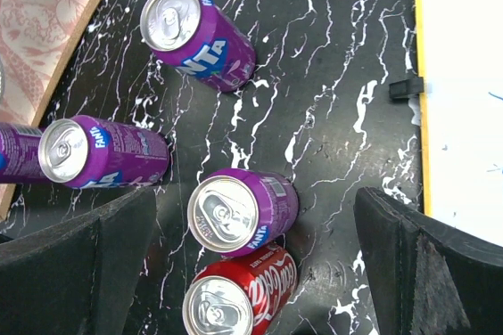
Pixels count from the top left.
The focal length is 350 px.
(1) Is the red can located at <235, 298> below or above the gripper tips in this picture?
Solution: below
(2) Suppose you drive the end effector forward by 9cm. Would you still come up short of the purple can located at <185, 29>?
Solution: yes
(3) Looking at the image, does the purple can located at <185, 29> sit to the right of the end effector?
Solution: no
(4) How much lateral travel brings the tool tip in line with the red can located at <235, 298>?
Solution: left by 1.9cm
